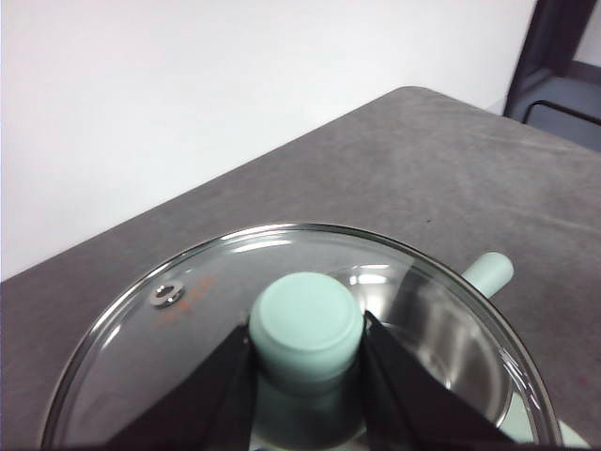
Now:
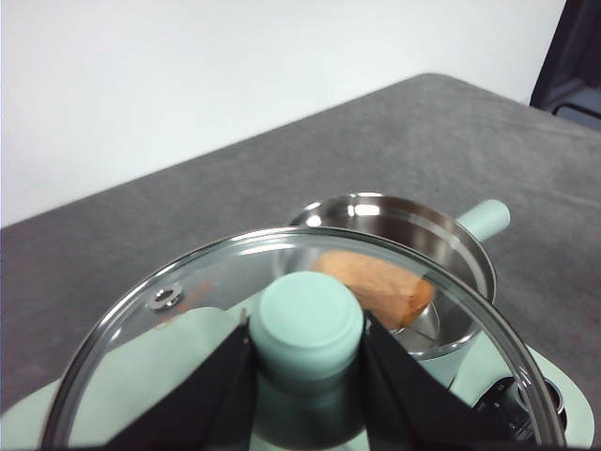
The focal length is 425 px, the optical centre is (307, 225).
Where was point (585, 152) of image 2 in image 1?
[570, 169]
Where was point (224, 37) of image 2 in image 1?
[200, 73]
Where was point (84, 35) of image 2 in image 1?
[49, 86]
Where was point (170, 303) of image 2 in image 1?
moved
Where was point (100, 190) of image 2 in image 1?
[75, 242]
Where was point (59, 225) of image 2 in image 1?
[34, 287]
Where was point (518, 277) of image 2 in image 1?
[518, 316]
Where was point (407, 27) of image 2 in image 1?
[385, 44]
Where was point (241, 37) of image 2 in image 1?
[218, 71]
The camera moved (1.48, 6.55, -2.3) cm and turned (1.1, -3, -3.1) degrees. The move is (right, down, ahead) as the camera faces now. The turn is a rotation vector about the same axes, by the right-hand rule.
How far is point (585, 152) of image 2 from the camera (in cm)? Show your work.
Match in image 1: (570, 169)
Lens distortion: small
With the camera's turn undone = (570, 169) rotated by (-1.1, 3, 3.1) degrees = (604, 191)
Parallax in y = 191 - 152 = 39 px
Pixels from centre = 191 - 225 = -34 px
Depth = (focal length * move down - pixels from centre * move ahead) / parallax = (425 * 6.55 - (-34) * (-2.3)) / 39 = (2783.75 - 78.2) / 39 = 2705.55 / 39 = 69.4 cm
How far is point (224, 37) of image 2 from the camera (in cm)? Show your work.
Match in image 1: (200, 73)
Lens distortion: small
With the camera's turn undone = (200, 73) rotated by (-1.1, 3, 3.1) degrees = (232, 79)
Parallax in y = 79 - 37 = 42 px
Pixels from centre = 79 - 225 = -146 px
Depth = (focal length * move down - pixels from centre * move ahead) / parallax = (425 * 6.55 - (-146) * (-2.3)) / 42 = (2783.75 - 335.8) / 42 = 2447.95 / 42 = 58.3 cm
